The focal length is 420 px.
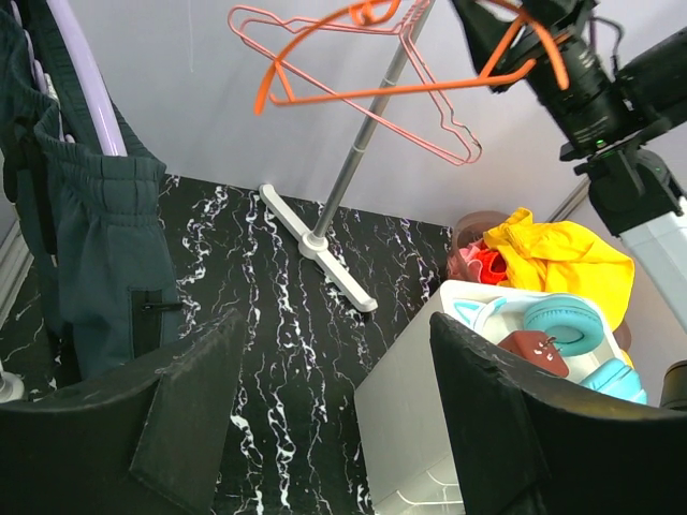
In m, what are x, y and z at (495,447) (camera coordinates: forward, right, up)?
(0.091, 0.033, -0.041)

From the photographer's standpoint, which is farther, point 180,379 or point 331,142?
point 331,142

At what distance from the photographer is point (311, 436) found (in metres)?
0.61

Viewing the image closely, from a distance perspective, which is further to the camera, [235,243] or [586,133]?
[235,243]

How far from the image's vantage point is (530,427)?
75 millimetres

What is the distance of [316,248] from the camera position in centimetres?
84.4

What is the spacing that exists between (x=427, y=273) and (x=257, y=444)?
0.55 meters

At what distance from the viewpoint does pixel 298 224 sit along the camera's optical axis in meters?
0.89

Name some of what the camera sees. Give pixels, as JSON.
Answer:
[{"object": "pink wire hanger", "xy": [429, 118]}, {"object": "lilac hanger", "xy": [91, 86]}]

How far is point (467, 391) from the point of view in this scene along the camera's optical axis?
0.353 feet

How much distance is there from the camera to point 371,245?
0.96 metres

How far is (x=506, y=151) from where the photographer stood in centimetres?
97.0

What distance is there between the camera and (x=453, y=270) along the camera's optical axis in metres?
0.90

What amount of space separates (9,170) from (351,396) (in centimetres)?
53.3

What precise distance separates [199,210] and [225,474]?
503 mm

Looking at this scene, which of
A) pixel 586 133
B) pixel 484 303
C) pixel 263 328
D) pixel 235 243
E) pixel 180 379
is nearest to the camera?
pixel 180 379

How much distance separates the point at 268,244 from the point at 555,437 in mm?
800

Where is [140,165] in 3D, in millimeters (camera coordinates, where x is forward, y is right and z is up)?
(226, -112, 52)
